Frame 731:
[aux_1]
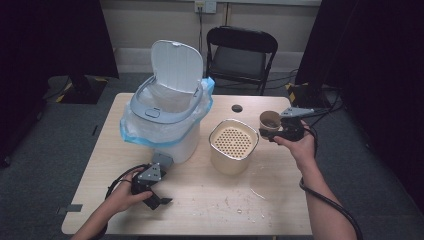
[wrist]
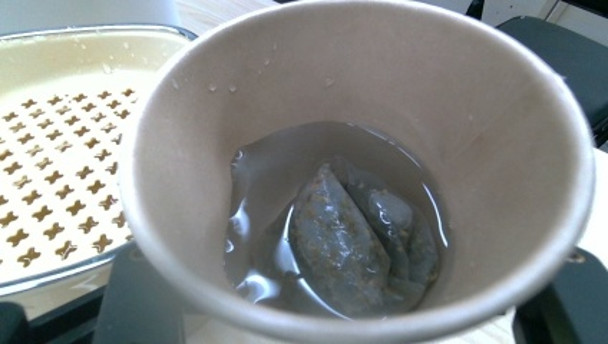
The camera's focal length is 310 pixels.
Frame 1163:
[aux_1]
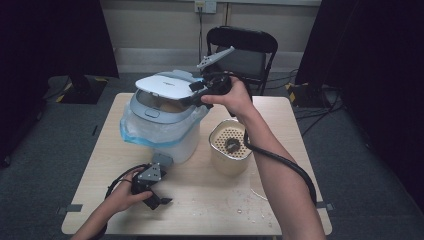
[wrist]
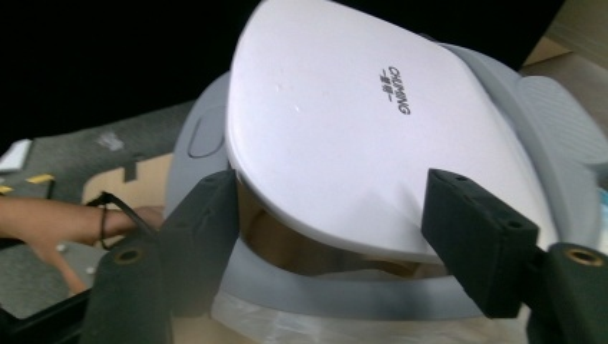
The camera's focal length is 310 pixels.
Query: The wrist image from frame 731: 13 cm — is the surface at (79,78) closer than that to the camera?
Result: no
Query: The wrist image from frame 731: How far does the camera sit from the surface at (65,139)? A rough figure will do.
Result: 15 cm
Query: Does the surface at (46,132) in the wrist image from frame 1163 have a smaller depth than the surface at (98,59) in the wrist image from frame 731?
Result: no
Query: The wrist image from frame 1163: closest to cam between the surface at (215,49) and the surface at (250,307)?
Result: the surface at (250,307)
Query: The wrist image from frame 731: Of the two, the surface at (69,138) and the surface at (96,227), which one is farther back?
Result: the surface at (69,138)
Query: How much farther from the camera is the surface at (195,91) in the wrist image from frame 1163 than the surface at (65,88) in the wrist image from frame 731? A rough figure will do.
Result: 121 cm
